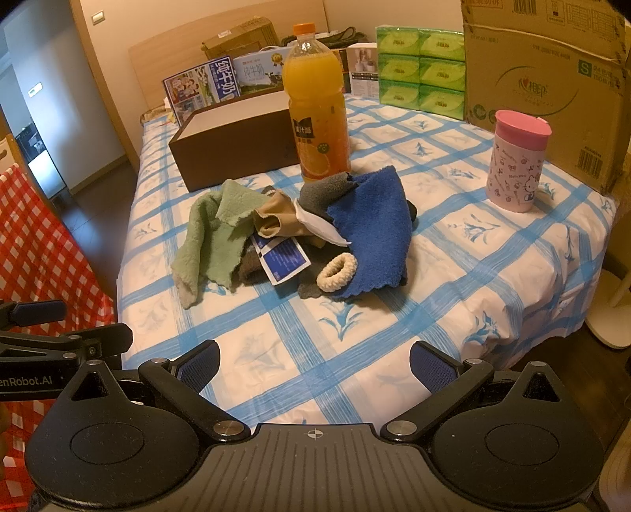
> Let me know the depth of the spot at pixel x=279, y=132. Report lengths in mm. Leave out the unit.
499
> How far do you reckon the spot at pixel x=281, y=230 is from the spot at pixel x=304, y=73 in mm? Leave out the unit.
233
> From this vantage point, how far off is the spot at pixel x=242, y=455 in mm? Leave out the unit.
52
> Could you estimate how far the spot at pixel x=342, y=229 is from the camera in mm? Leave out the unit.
352
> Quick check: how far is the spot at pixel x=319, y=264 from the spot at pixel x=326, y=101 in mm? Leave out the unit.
233
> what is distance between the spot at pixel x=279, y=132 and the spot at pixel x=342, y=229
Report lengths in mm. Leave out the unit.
271
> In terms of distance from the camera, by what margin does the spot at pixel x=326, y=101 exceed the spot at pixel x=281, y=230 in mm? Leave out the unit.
58
